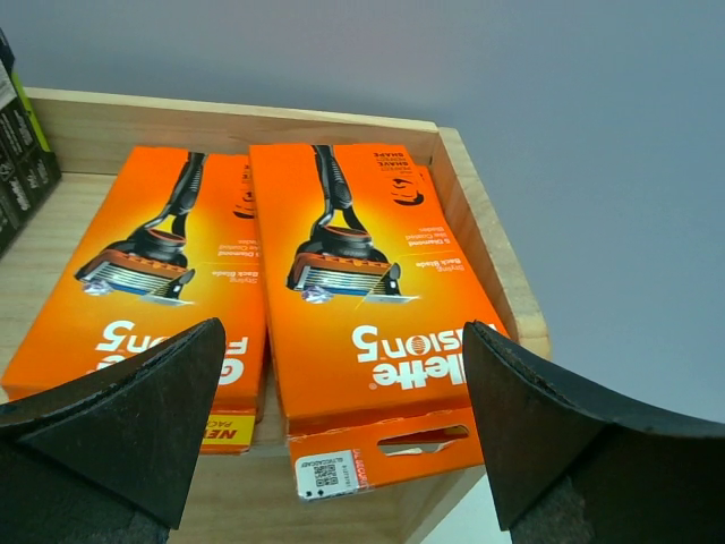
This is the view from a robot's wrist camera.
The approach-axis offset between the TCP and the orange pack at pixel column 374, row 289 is 0.041 m.
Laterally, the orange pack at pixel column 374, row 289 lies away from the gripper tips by 0.011 m to the right.
